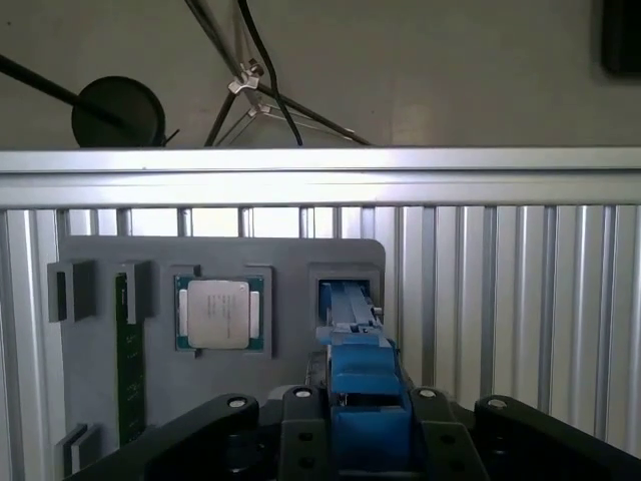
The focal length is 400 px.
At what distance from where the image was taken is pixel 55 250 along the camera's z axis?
0.25 metres

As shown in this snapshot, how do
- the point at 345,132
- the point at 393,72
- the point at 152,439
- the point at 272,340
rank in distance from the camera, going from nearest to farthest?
1. the point at 152,439
2. the point at 272,340
3. the point at 345,132
4. the point at 393,72

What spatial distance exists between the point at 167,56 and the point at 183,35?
6.9 cm

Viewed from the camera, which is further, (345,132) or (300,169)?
(345,132)

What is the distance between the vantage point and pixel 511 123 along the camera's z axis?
1072 millimetres

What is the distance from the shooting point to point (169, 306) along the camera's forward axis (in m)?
0.24

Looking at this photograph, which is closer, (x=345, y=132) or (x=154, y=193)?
(x=154, y=193)

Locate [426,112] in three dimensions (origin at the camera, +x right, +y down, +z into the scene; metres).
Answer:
(0.284, -0.358, 1.061)

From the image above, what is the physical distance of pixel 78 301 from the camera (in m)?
0.23

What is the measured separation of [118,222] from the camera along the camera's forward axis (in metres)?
0.26

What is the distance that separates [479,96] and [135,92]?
893mm

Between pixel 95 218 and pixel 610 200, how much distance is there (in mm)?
340

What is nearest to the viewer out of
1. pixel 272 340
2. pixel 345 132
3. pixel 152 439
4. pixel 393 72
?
pixel 152 439

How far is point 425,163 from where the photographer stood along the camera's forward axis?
0.845 ft

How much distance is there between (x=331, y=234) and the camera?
0.846 ft

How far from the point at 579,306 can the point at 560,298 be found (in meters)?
0.01

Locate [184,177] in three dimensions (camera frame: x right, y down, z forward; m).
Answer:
(-0.087, -0.044, 0.254)

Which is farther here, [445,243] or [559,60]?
[559,60]

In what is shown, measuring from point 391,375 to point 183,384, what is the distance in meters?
0.18

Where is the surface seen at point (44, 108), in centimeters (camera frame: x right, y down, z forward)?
(-71.9, -35.8, 102.3)

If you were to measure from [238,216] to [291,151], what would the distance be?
0.05 meters

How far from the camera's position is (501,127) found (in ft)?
3.51

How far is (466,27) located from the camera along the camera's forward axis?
1.06 metres
